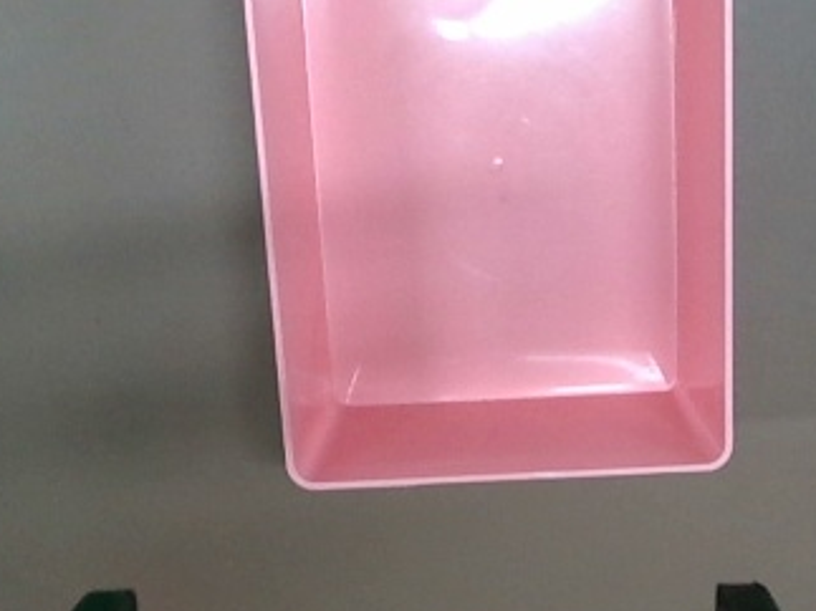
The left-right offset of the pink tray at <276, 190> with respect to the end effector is 10.1 centimetres left.
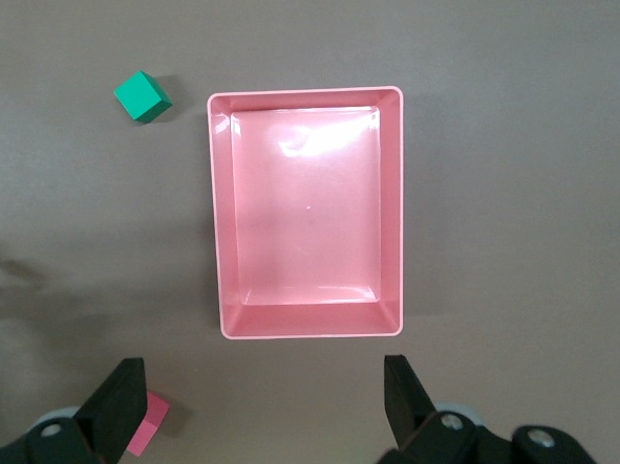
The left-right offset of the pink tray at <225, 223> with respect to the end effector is 7.9 centimetres left.
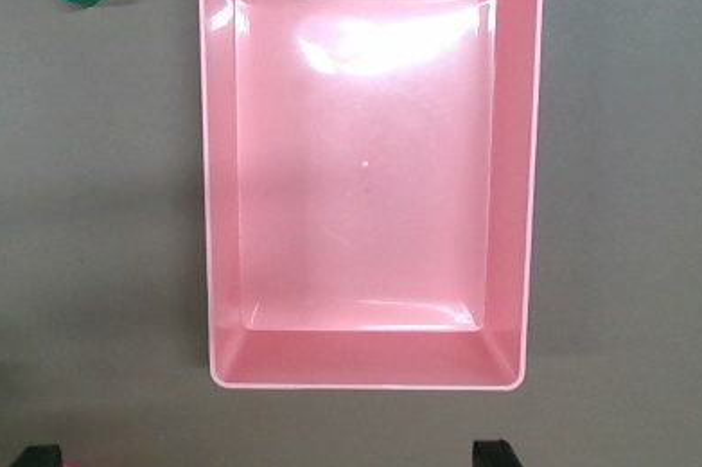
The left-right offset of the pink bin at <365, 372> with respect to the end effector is 5.4 centimetres right.
